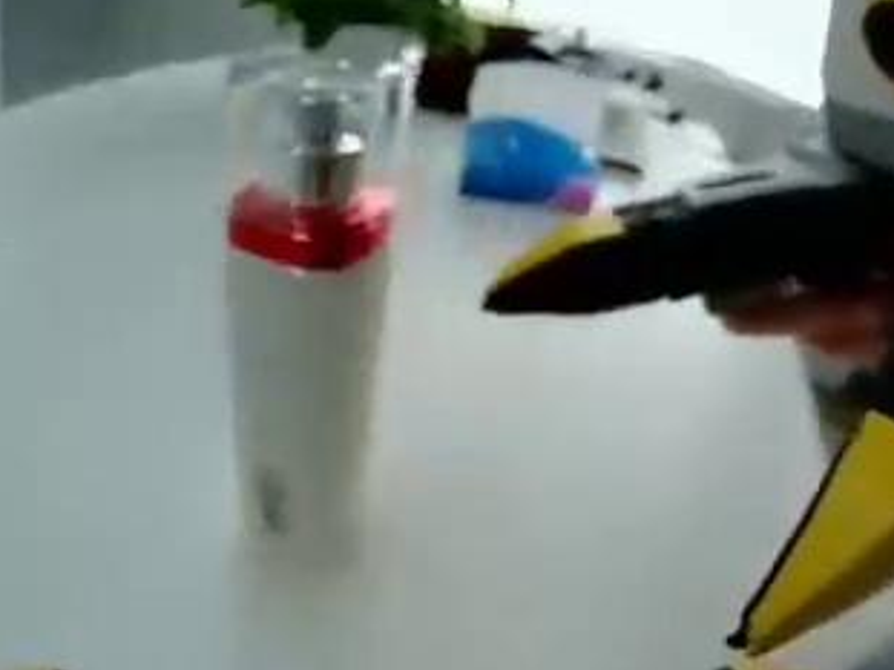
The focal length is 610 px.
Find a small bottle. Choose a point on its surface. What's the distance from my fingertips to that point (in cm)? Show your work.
Where the fingertips would meet: pixel (359, 653), depth ≈ 12.4 cm
Small bottle: pixel (309, 228), depth ≈ 14.4 cm
Forward = object depth − fingertip depth = 14.4 − 12.4 = 2.0 cm
Right of the fingertips ≈ -1.3 cm
Down from the fingertips ≈ -9.7 cm
Total distance = √(forward² + right² + down²) = √(2.0² + (-1.3)² + (-9.7)²) = 10.0 cm
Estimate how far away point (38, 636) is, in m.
0.183
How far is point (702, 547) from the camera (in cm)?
24.4
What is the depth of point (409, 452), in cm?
27.4
